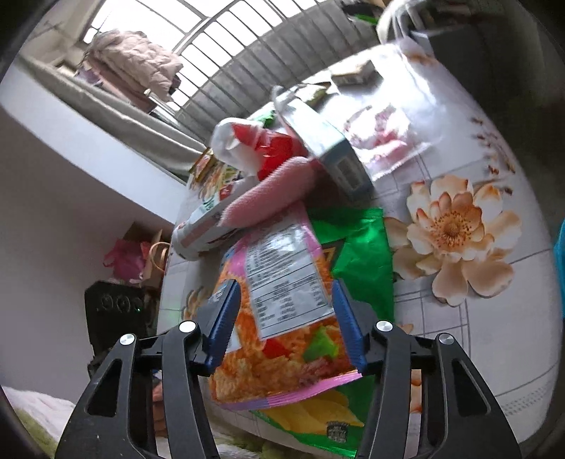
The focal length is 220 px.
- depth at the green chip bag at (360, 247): 15.3 centimeters.
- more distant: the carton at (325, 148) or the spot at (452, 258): The carton at (325, 148).
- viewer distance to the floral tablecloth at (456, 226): 12.3 centimeters.
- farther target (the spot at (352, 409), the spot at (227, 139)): The spot at (227, 139).
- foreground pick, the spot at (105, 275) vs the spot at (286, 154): The spot at (286, 154).
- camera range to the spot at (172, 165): 114.2 centimeters.
